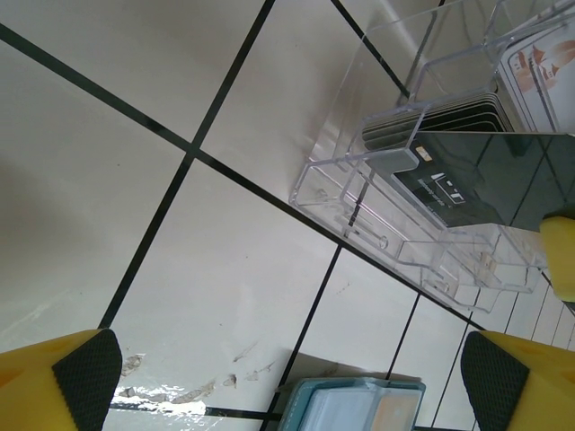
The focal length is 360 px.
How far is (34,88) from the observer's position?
105 millimetres

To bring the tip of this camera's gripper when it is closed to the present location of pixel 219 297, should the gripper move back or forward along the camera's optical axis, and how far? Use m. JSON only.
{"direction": "forward", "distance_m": 0.062}

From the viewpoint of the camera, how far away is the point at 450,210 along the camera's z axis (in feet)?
0.600

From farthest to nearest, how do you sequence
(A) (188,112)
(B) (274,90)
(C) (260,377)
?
(C) (260,377)
(B) (274,90)
(A) (188,112)

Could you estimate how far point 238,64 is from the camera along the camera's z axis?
145mm

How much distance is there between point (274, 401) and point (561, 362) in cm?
14.7

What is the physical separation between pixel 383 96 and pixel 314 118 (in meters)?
0.054

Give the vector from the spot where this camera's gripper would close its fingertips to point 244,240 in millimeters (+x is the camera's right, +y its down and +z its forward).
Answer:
(-20, -24, 66)

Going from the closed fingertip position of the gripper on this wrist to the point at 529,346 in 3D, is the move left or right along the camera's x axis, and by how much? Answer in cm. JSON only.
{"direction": "right", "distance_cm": 5.3}

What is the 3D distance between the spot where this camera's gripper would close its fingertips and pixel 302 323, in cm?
9.9

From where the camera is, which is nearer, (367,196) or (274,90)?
(274,90)

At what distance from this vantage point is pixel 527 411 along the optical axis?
0.070 metres

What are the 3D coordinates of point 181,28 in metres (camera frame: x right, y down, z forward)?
(-0.038, -0.069, 0.129)

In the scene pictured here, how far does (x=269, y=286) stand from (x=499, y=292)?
0.281 metres

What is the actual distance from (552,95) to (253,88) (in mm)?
124

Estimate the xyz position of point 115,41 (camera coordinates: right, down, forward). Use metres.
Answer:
(-0.056, -0.058, 0.116)

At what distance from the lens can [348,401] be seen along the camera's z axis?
7.91 inches

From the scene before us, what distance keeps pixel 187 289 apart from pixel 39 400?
0.080 m

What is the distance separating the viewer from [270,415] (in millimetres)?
186

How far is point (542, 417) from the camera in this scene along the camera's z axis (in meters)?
0.066

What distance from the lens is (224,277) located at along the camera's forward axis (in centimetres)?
15.6

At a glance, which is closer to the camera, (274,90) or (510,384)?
(510,384)

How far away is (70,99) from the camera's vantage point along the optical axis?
0.365 feet

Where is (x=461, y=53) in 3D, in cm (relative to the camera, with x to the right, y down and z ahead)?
(6.8, -6.4, 13.6)

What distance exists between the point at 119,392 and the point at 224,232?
7.3 centimetres

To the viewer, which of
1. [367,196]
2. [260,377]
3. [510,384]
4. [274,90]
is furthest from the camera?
[367,196]

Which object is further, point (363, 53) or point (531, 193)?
point (363, 53)
